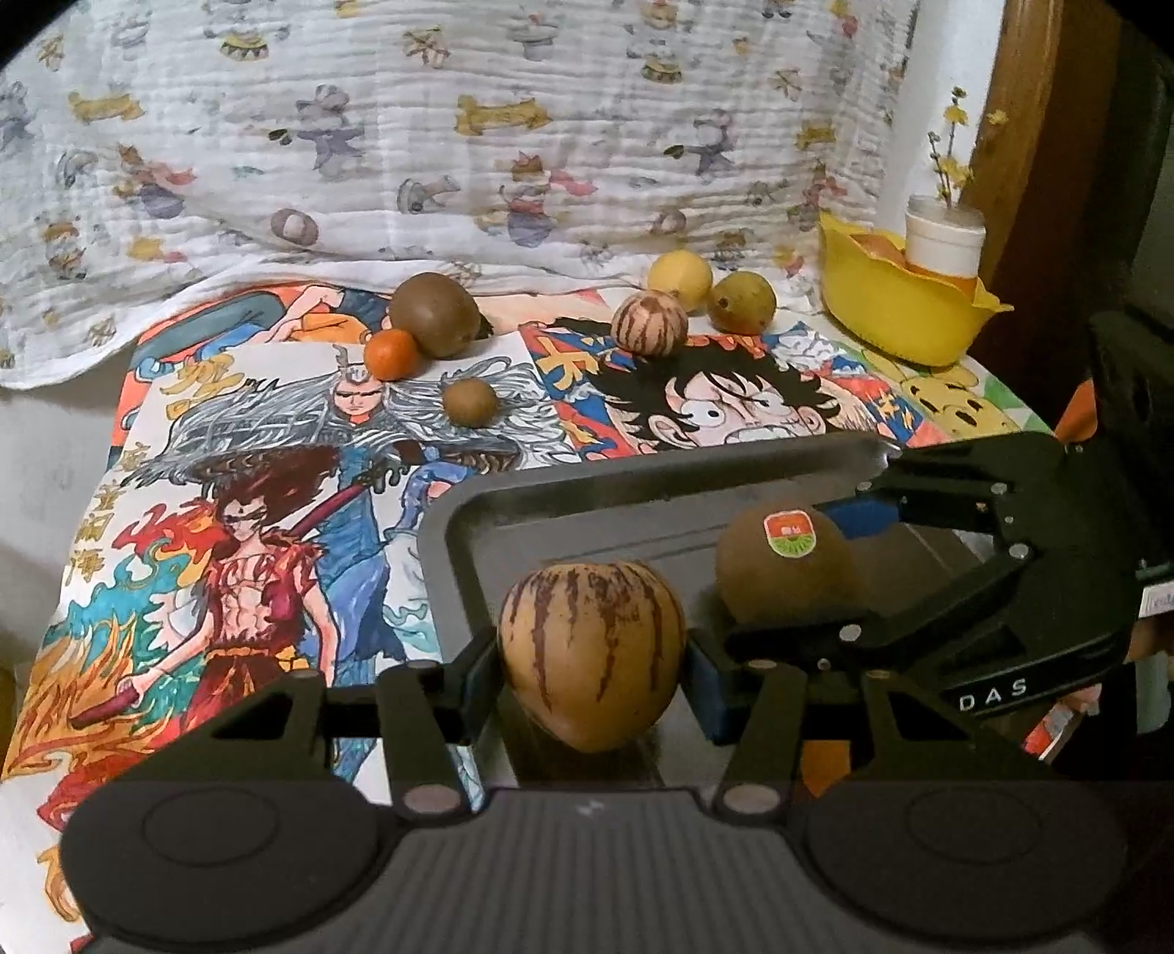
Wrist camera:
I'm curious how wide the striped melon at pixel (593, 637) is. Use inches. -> ~1.8 inches
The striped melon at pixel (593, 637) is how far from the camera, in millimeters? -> ~124 millimeters
